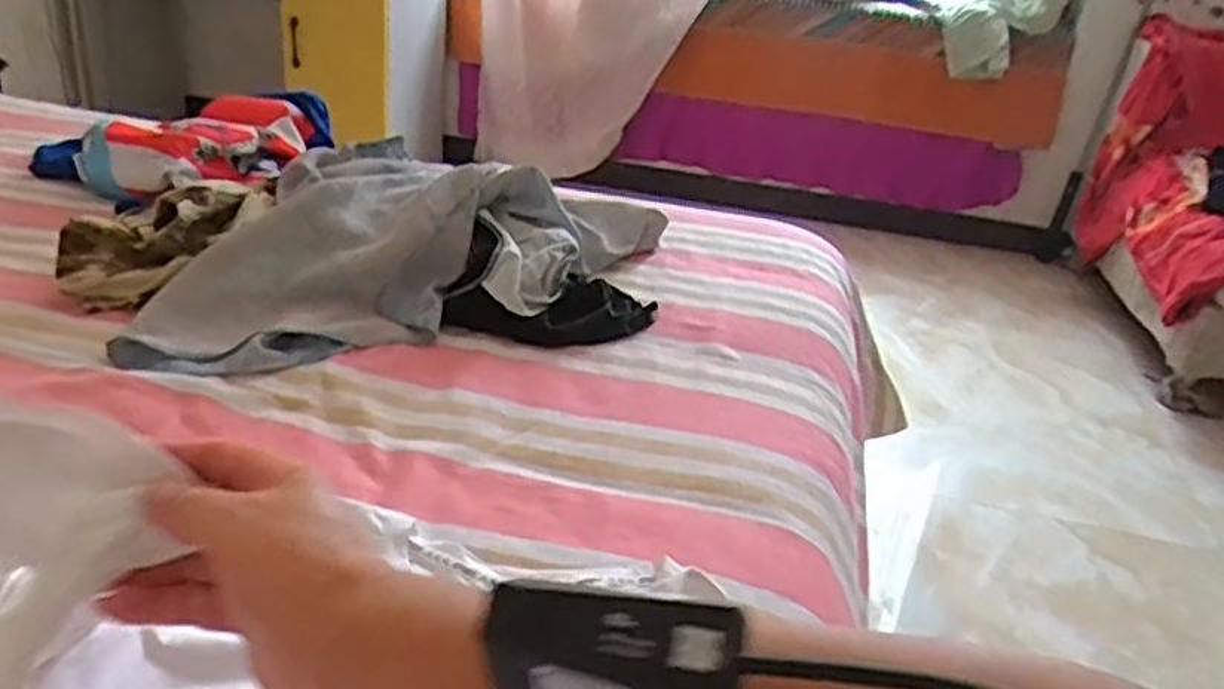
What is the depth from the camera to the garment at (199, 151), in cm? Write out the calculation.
Opposite edges: (35, 176), (328, 117)
Real span across the line of sight ≈ 36.9 cm
Apparent span = √((328 − 35)² + (176 − 117)²) = 299 px
Focal length ≈ 930 px
Depth = focal length × real span / apparent span = 930 × 36.9 / 299 = 114.8 cm
